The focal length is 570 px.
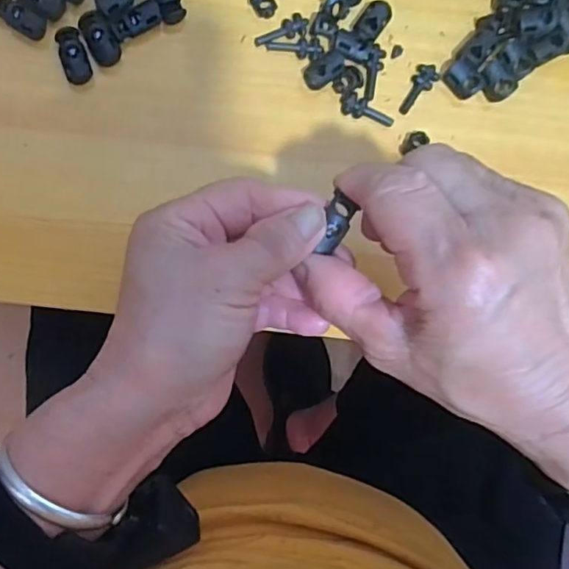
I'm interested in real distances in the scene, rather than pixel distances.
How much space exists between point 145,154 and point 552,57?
0.225 meters

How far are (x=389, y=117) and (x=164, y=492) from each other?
0.229 metres

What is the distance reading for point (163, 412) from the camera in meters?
0.199

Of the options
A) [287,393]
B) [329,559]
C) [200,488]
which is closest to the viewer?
[329,559]

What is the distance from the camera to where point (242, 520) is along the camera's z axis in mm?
298

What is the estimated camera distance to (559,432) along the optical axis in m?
0.219

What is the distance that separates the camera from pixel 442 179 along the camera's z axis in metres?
0.217

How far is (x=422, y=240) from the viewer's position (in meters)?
0.202

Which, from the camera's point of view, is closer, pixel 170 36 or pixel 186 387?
pixel 186 387

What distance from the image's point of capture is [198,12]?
31.8 centimetres

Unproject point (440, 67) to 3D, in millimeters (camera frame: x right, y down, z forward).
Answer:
(78, -116, 342)

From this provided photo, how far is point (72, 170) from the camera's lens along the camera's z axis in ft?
0.970

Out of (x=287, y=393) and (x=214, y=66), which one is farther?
(x=287, y=393)

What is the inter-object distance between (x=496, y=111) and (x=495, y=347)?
19.3 cm

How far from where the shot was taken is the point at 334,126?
1.074ft

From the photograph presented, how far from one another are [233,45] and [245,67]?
0.014 meters

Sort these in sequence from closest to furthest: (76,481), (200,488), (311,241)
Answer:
(76,481)
(311,241)
(200,488)

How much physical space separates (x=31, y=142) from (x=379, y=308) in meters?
0.201

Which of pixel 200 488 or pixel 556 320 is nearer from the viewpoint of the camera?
pixel 556 320

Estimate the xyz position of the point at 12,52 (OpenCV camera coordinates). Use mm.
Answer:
(-149, -125, 295)

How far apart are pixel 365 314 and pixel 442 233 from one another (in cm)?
4.4

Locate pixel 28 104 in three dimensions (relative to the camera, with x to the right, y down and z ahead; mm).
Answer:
(-140, -97, 294)

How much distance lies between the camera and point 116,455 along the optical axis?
0.652 feet
